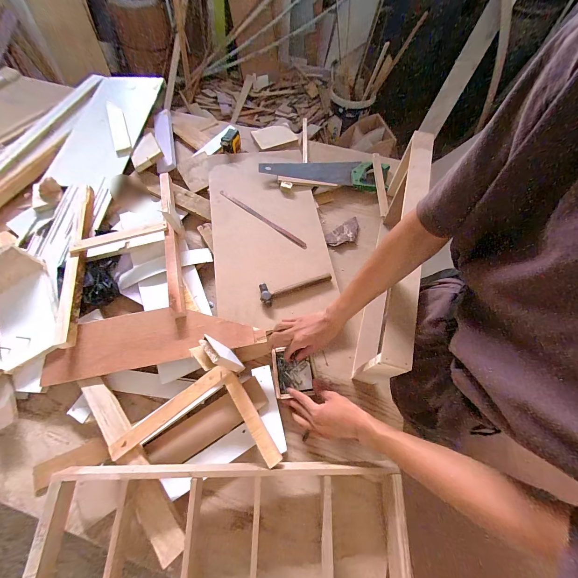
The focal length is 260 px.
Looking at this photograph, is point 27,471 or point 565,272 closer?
point 565,272

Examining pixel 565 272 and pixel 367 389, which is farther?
pixel 367 389

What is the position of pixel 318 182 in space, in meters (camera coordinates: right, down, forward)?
(0.093, -0.333, 0.815)

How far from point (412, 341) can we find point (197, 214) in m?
0.649

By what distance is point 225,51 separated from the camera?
2104 mm

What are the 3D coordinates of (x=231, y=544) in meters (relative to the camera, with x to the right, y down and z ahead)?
(-0.107, 0.474, 0.484)

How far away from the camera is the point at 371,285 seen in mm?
464

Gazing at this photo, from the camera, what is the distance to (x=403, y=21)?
1.440m

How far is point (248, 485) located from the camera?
1.727ft

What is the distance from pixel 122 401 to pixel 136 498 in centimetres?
19.5

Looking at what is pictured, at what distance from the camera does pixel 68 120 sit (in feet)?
2.958

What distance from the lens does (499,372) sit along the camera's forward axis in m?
0.274

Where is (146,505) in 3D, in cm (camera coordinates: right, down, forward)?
(-25.9, 39.3, 47.2)

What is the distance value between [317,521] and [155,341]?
1.612ft

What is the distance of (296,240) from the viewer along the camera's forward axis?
722 mm

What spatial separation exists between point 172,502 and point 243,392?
230 millimetres

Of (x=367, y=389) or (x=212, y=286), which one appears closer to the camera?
(x=367, y=389)

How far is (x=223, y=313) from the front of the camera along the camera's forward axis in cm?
62.7

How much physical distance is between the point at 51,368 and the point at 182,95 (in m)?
2.086

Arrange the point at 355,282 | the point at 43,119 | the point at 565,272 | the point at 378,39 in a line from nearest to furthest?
the point at 565,272 < the point at 355,282 < the point at 43,119 < the point at 378,39

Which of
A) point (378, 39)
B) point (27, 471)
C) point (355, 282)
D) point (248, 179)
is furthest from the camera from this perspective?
point (378, 39)

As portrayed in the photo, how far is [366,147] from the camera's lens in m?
1.792

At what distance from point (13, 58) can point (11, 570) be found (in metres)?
2.628
